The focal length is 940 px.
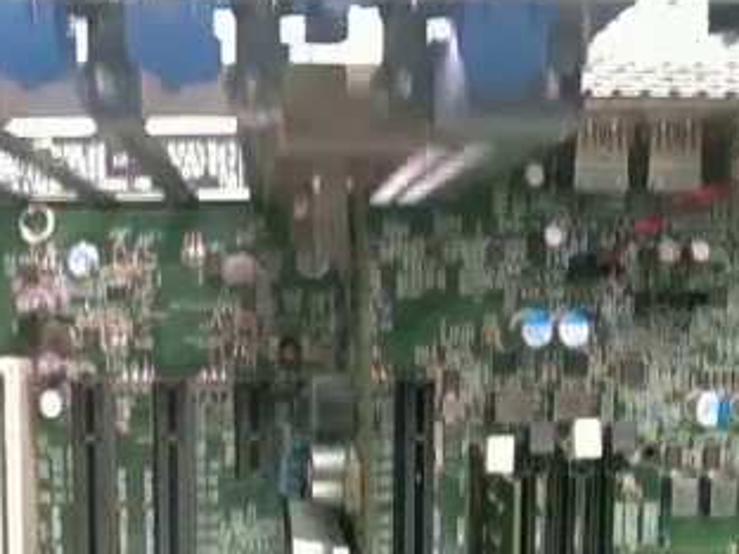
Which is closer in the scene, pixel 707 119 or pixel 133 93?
pixel 133 93

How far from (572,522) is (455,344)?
0.054m

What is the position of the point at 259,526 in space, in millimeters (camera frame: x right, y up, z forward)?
(-28, -64, 235)

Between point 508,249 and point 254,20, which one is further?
point 508,249

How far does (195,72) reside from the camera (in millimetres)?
124

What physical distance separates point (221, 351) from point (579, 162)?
9.9 cm

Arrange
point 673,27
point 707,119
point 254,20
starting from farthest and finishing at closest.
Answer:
1. point 707,119
2. point 673,27
3. point 254,20

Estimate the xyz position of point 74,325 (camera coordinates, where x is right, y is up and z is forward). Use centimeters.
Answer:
(-7.5, -1.2, 23.1)

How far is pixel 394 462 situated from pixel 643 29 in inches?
4.75

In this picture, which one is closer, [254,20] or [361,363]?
[254,20]

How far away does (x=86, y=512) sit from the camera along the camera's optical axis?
0.227m

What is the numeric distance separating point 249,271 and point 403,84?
0.111m

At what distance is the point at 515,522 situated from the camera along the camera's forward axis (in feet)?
0.780

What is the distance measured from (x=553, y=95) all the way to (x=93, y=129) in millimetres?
66

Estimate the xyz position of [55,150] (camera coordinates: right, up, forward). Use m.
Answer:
(-0.053, 0.021, 0.156)

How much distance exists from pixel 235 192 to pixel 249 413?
0.183 feet

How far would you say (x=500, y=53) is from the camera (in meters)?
0.124

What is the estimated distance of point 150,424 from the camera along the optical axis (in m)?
0.232

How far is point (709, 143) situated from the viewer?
23.3 cm

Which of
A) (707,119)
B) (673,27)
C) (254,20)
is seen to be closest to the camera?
(254,20)

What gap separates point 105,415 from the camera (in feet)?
0.751

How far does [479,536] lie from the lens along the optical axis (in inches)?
9.38

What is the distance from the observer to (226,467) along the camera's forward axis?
0.768 feet
